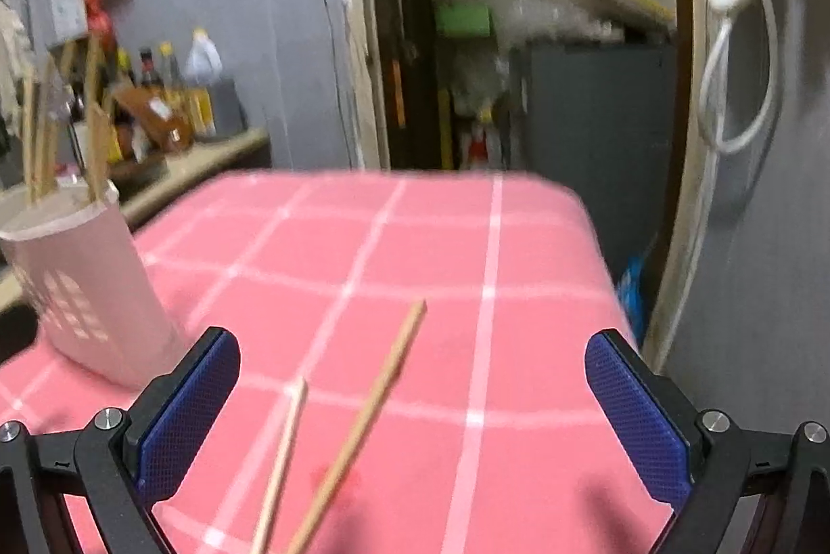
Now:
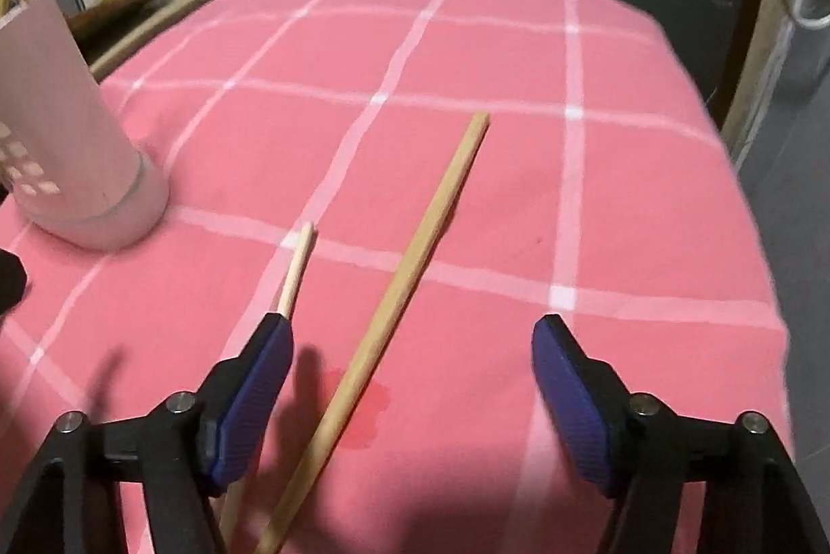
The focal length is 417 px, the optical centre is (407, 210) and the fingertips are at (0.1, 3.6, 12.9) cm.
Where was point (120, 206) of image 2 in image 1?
[156, 358]
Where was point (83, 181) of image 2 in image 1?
[131, 338]
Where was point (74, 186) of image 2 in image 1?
[124, 340]
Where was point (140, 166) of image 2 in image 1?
[172, 332]
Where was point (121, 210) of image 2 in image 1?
[157, 362]
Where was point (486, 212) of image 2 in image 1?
[423, 367]
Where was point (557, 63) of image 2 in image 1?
[480, 253]
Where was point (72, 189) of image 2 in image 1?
[120, 342]
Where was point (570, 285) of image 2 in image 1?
[480, 410]
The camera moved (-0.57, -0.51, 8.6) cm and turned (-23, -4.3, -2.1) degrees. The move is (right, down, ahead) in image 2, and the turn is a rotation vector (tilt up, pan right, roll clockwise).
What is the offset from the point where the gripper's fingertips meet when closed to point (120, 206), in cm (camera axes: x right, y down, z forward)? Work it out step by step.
In image 1: (156, 358)
Lens distortion: large, but it mostly cancels out here
With the camera's turn undone = (156, 358) rotated by (23, 4.3, 2.1) degrees = (207, 175)
Shift in x = 207 - 120 = 87 px
Pixels from centre = 207 - 407 = -200 px
Depth = (focal length × move right - pixels from centre × move ahead) / shift = (417 × (-0.57) - (-200) × 8.6) / 87 = (-237.69 - (-1720)) / 87 = 1482.31 / 87 = 17.0 cm
Right of the camera ≈ -14.2 cm
Down from the camera ≈ -0.2 cm
Offset = (right, down, depth) - fingertips = (-14.2, -0.2, 17.0) - (0.1, 3.6, 12.9) = (-14.3, -3.8, 4.1) cm
If I closed now, would that point be between the fingertips? no
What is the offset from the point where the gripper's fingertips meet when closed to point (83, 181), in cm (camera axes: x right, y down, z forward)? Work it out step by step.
In image 1: (131, 338)
Lens distortion: too large to triangulate
Estimated depth ≈ 15.1 cm
Right of the camera ≈ -15.1 cm
Down from the camera ≈ -1.3 cm
Offset = (right, down, depth) - fingertips = (-15.1, -1.3, 15.1) - (0.1, 3.6, 12.9) = (-15.2, -4.9, 2.2) cm
If I closed now, would that point be between the fingertips? no
